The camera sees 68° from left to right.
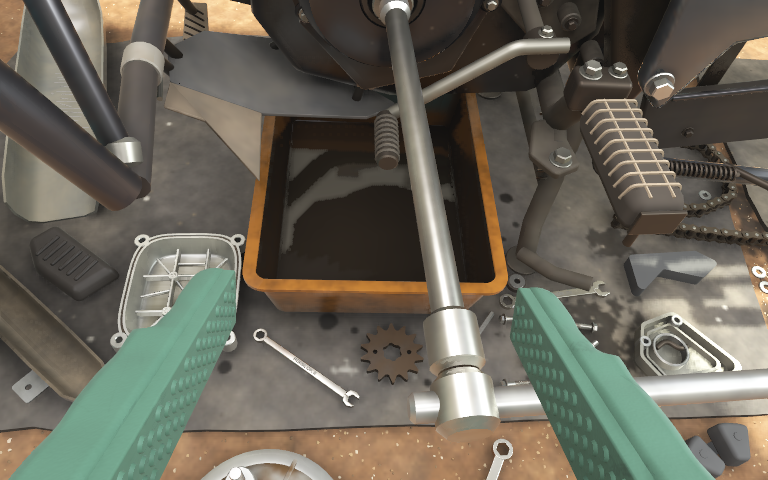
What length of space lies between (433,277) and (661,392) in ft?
0.332

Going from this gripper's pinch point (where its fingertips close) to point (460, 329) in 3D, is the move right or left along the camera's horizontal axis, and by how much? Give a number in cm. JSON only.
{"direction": "right", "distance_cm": 3.3}

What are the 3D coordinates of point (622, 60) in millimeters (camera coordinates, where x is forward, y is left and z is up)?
(445, -186, 140)

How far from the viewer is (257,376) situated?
552 millimetres

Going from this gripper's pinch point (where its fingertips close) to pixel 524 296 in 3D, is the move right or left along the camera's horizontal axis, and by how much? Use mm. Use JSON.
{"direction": "right", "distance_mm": 42}

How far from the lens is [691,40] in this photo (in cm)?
39.2

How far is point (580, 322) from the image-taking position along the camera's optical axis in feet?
2.015

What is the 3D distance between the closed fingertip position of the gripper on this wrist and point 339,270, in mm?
442

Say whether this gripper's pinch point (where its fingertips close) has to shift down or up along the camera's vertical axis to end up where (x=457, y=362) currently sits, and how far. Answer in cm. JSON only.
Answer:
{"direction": "down", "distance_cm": 2.9}

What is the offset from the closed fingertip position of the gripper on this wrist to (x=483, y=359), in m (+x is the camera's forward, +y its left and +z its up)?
(0.060, -0.042, -0.029)

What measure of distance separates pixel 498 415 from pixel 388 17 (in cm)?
25.2

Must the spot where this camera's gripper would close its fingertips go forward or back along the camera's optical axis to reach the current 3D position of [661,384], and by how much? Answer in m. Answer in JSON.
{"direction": "forward", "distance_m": 0.060}

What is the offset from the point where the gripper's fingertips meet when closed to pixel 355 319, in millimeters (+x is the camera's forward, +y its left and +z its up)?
(429, 28, -64)

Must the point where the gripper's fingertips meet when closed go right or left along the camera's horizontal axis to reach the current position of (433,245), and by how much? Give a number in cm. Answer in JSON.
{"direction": "right", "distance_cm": 2.5}

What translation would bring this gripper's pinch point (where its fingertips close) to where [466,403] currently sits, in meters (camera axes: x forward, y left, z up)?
(0.043, -0.033, -0.041)

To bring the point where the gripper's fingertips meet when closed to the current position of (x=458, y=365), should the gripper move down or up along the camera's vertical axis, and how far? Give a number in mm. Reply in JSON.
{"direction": "down", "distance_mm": 30}

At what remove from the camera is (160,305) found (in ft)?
1.915

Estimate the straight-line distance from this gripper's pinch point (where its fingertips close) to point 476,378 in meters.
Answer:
0.070

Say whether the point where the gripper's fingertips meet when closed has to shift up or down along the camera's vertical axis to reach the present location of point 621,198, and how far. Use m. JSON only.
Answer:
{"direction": "up", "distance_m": 0.044}

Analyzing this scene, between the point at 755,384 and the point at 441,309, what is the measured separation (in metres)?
0.130
